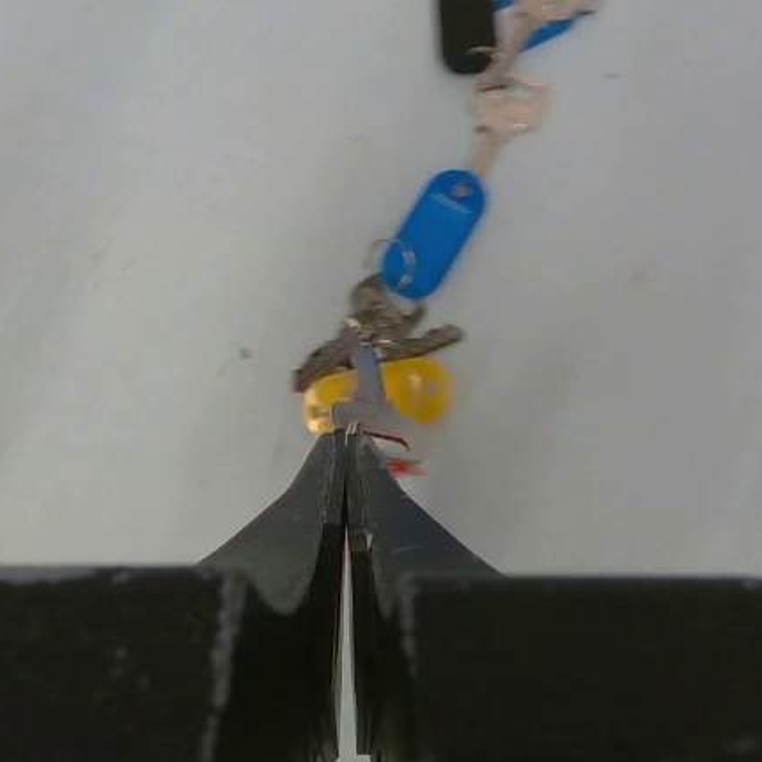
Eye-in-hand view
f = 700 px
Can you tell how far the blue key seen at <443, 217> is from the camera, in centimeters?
23 cm, roughly.
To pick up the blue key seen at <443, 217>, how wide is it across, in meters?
Looks like 0.02 m.
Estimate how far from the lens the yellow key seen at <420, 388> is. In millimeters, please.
Somewhere near 224 mm.
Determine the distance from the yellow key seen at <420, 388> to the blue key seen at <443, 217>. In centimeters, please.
Somewhere around 6 cm.
